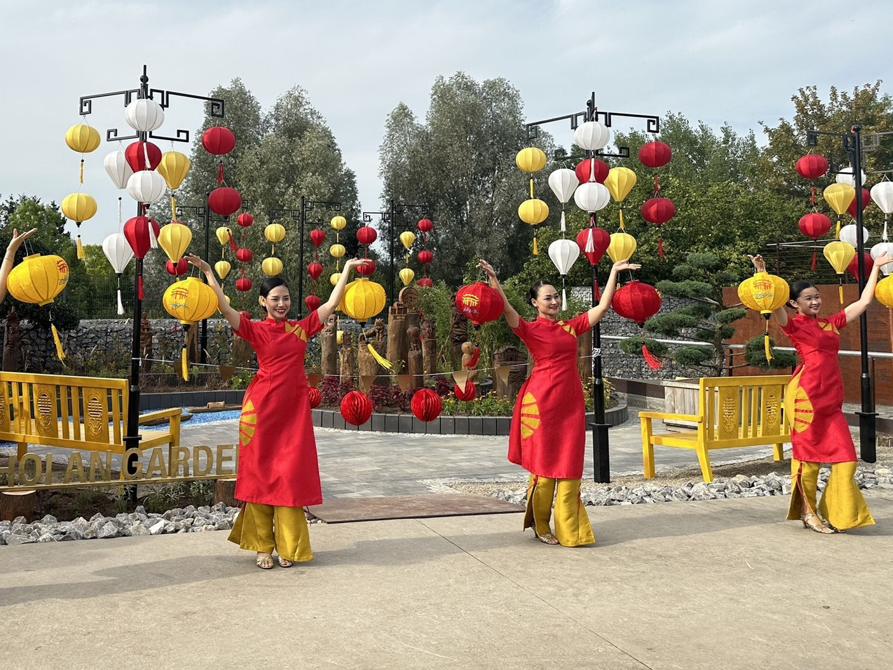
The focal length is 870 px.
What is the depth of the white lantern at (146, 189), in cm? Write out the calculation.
Edge pixels: (126, 187), (166, 187)
True span: about 31.0 cm
Apparent span = 166 - 126 = 40 px
Distance = focal length * true span / apparent span = 870 * 31.0 / 40 = 674.2 cm
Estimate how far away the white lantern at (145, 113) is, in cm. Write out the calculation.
Edge pixels: (124, 115), (164, 115)
True span: about 30.9 cm
Apparent span = 164 - 124 = 40 px
Distance = focal length * true span / apparent span = 870 * 30.9 / 40 = 672.1 cm
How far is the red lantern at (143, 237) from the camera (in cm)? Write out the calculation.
Edge pixels: (141, 215), (141, 258)
True span: about 33.2 cm
Apparent span = 258 - 215 = 43 px
Distance = focal length * true span / apparent span = 870 * 33.2 / 43 = 671.7 cm
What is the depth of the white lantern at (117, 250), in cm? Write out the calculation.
Edge pixels: (106, 237), (123, 270)
True span: about 34.2 cm
Apparent span = sqrt((123 - 106)^2 + (270 - 237)^2) = 37 px
Distance = focal length * true span / apparent span = 870 * 34.2 / 37 = 804.2 cm
